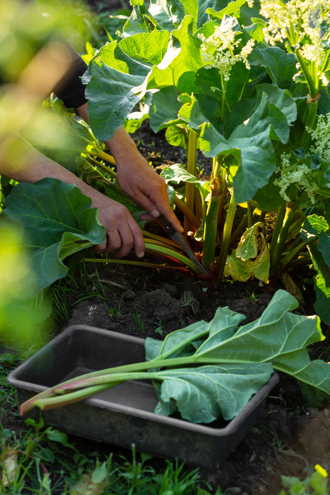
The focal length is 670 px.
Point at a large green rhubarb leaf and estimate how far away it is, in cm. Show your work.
Position in the image: (239, 358)
Edge pixels: (156, 389), (321, 333)
Size in pixels = √((321 − 156)² + (389 − 333)²) = 174 px
True size ≈ 23.1 cm
Distance = focal length × true size ÷ size in pixels = 670 × 23.1 ÷ 174 = 88.9 cm
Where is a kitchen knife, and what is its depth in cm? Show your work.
Position in the image: (180, 241)
Edge pixels: (159, 216), (207, 274)
Size in pixels = √((207 − 159)² + (274 − 216)²) = 75 px
True size ≈ 13.1 cm
Distance = focal length × true size ÷ size in pixels = 670 × 13.1 ÷ 75 = 117.0 cm
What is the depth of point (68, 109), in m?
1.22
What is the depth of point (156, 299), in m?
1.09
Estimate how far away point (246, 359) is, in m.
0.88
